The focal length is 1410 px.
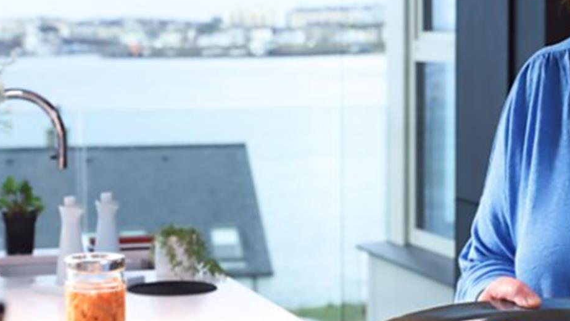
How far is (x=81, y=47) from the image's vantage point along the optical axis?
516cm

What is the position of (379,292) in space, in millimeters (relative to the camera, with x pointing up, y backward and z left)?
(-557, -5942, -399)

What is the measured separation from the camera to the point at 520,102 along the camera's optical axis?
2.13 m

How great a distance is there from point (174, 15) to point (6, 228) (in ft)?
5.71

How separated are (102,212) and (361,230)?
9.05ft

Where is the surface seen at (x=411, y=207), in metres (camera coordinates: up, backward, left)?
(-0.20, -5.89, -0.53)

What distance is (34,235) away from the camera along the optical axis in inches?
147

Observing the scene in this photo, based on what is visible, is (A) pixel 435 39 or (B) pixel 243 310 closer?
(B) pixel 243 310

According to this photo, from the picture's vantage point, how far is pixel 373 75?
5.78m

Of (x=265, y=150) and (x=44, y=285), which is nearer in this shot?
(x=44, y=285)

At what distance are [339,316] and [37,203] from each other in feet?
7.68

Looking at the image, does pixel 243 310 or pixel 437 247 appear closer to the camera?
pixel 243 310

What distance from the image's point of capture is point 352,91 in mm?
5715

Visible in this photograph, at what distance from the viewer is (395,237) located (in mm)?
5951

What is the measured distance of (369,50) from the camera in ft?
18.8

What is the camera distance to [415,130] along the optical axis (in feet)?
19.2

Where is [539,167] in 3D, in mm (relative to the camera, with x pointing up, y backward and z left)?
(-11, -2068, -376)

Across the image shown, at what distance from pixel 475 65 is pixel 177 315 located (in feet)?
5.76

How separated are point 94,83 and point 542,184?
333 centimetres

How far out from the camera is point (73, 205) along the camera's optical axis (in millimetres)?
3166

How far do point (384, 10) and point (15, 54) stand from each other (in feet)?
7.83
